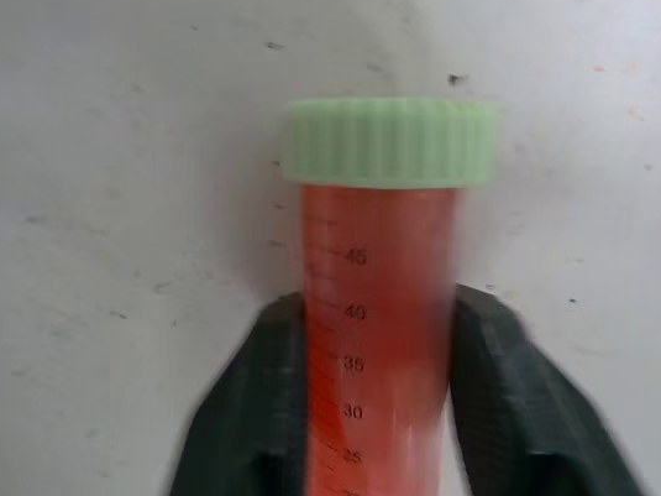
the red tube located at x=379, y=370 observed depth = 8.1cm
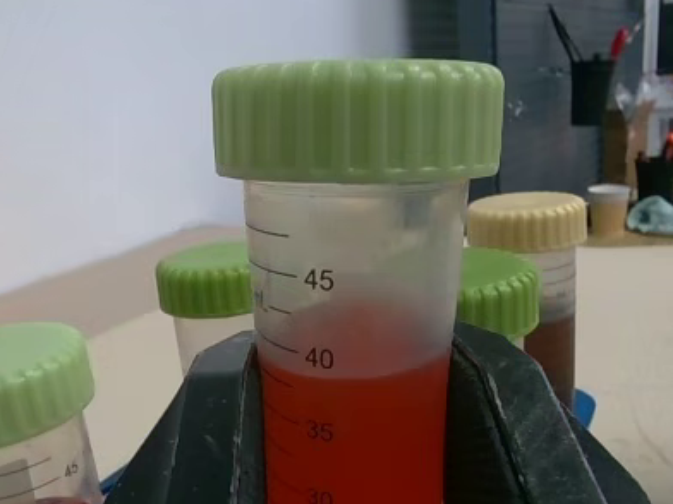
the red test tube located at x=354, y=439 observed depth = 7.7cm
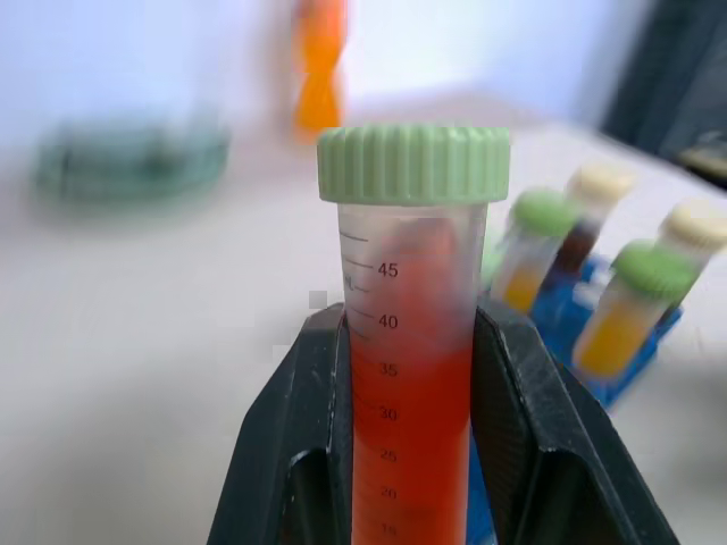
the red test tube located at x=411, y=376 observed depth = 7.9cm
